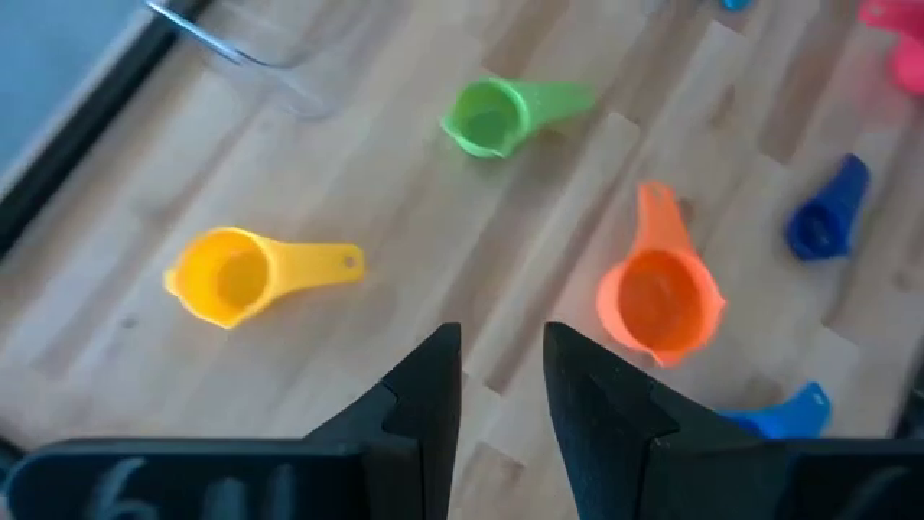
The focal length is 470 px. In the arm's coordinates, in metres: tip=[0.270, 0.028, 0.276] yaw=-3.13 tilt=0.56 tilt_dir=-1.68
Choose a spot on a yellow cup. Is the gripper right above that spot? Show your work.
Yellow cup: pixel (231, 275)
Going straight down, the gripper lands at: (451, 356)
Gap right in the picture ≈ -0.181 m
Gap up in the picture ≈ 0.065 m
Picture right, in the arm's axes = (cos(yaw), sin(yaw)) = (cos(-3.13), sin(-3.13)) = (-1.000, -0.012)
Picture up, in the arm's axes = (-sin(yaw), cos(yaw)) = (0.012, -1.000)
Move = gap right × picture right + gap up × picture up = -0.181 × (-1.000, -0.012) + 0.065 × (0.012, -1.000) = (0.182, -0.063) m
Target = tip + move = (0.270, 0.028) + (0.182, -0.063) = (0.452, -0.035) m
Distance to move = √(0.182² + (-0.063)²) = 0.193 m
Lined up (within 0.02 m)? 0.193 ≥ 0.02, so no
